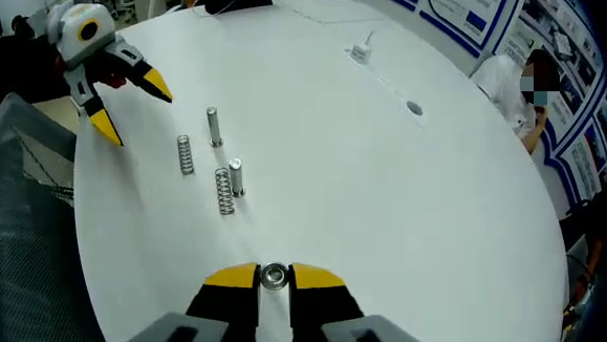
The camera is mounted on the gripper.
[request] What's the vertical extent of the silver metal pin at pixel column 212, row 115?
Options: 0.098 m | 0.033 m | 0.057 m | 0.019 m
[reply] 0.057 m
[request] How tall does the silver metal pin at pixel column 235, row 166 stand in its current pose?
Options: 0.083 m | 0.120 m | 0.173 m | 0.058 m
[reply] 0.058 m
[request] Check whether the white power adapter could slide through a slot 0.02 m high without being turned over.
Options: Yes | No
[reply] No
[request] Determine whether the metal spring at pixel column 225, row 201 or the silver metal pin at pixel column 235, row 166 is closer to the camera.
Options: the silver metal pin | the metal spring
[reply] the silver metal pin
